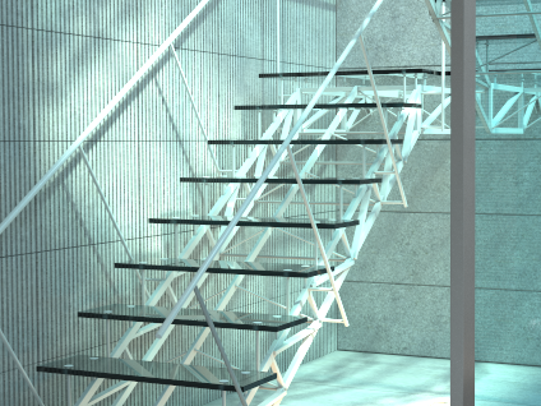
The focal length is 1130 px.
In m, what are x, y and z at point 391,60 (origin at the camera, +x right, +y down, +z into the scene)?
(0.67, -0.79, 6.27)

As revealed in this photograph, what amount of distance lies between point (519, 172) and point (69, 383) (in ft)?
6.49

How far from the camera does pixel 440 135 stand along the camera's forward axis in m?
6.16

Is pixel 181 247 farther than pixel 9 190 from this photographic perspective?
Yes

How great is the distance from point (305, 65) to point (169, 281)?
196 centimetres

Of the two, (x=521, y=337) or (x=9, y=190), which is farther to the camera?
(x=9, y=190)

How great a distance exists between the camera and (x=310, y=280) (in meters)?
4.27

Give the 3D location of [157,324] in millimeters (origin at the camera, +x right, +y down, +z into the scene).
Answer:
(-442, 479, 4484)

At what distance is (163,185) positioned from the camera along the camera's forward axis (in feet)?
16.1

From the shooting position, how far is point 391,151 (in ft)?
15.3

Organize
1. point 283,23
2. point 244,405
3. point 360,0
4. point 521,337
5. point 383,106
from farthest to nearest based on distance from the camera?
point 360,0 > point 283,23 > point 383,106 > point 244,405 > point 521,337

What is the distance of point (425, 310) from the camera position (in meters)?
6.25

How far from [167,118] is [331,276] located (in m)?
1.20

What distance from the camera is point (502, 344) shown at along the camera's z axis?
2589 millimetres

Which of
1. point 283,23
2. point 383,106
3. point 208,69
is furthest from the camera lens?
point 283,23

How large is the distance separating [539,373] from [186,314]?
158cm

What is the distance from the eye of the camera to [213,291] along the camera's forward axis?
5.28 m

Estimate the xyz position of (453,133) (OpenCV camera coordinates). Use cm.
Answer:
(37, -14, 229)

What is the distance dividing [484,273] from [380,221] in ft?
12.8

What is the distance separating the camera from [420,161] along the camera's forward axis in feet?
20.4

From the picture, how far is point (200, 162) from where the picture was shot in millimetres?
5175

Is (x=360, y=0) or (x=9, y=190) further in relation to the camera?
(x=360, y=0)

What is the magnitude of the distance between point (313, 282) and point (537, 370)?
149 centimetres
